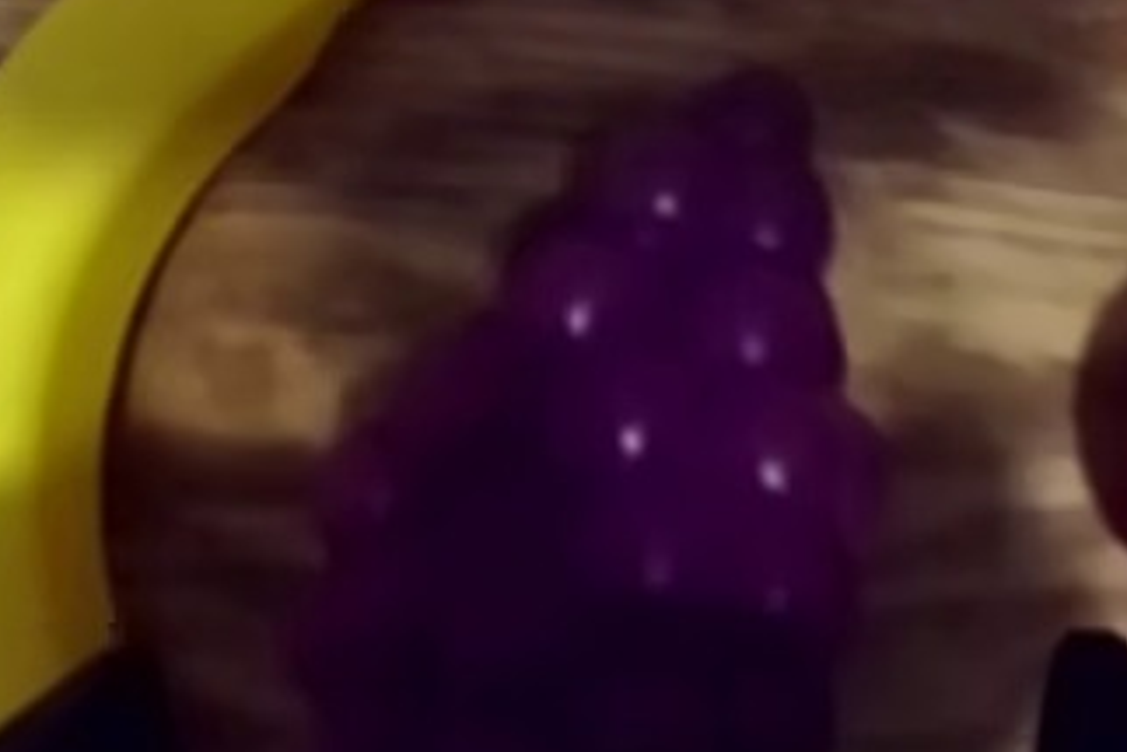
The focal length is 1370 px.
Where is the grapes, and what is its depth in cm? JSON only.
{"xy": [603, 568], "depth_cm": 13.9}
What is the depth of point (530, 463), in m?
0.142
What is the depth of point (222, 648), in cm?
19.0
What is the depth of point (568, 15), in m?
0.182
